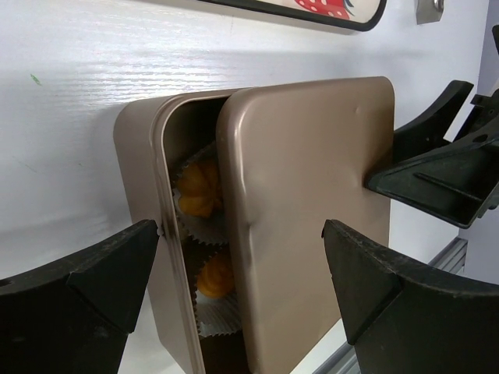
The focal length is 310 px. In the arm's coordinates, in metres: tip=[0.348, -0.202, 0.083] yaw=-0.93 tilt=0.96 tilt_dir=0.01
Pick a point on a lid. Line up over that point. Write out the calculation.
Lid: at (299, 146)
Spot straight below the gripper: (235, 222)
Offset right in the picture ≈ 0.044 m
Offset up in the picture ≈ 0.037 m
Picture right, in the arm's axes = (cos(yaw), sin(yaw)) = (cos(-0.93), sin(-0.93)) = (0.598, -0.802)
Picture up, in the arm's axes = (-sin(yaw), cos(yaw)) = (0.802, 0.598)
Move = offset right × picture right + offset up × picture up = 0.044 × (0.598, -0.802) + 0.037 × (0.802, 0.598) = (0.056, -0.013) m
New position = tip + move = (0.348, -0.202) + (0.056, -0.013) = (0.404, -0.215) m
Length of the move = √(0.056² + (-0.013)²) = 0.057 m
Lined up to begin with (within 0.02 m)? 0.057 ≥ 0.02, so no
